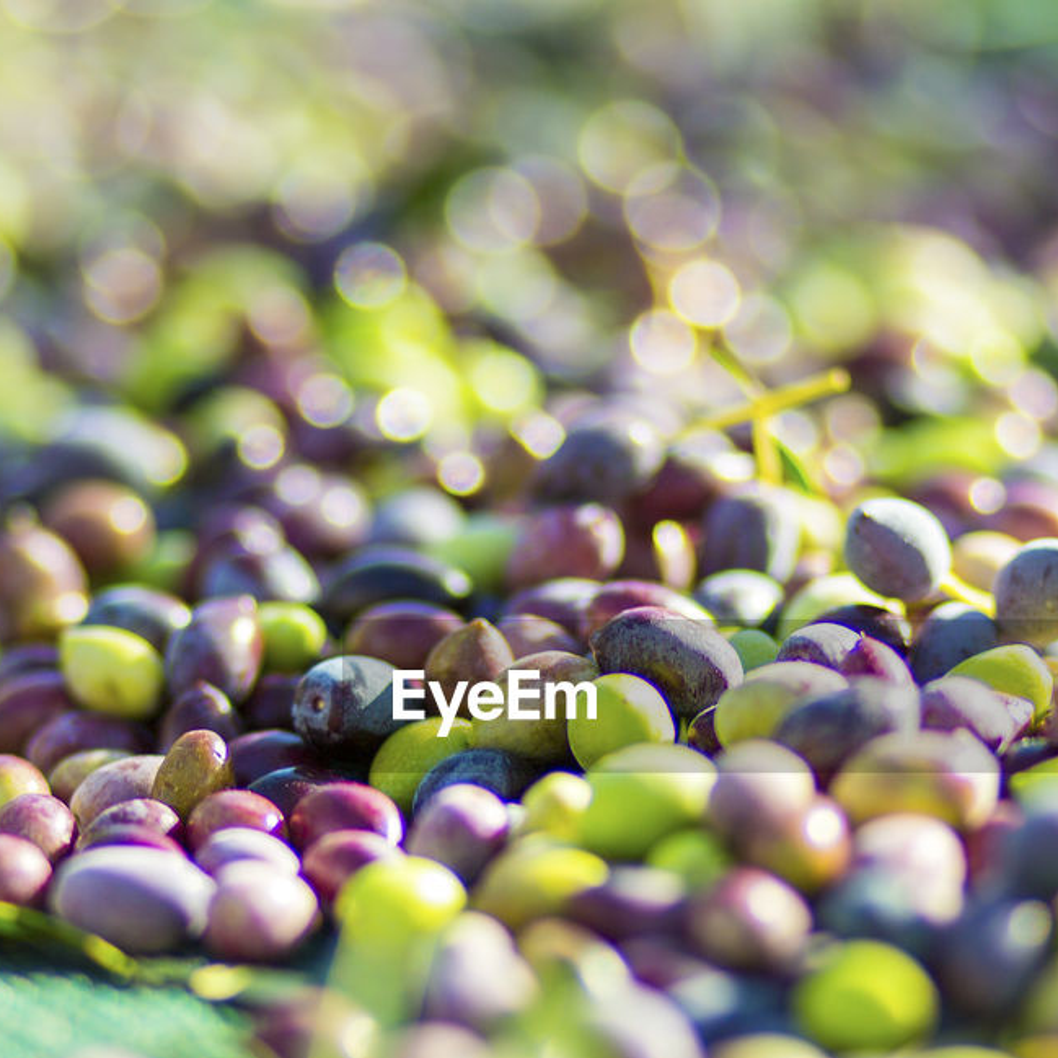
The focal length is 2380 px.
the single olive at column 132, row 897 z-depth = 29 cm
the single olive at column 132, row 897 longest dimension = 2 cm
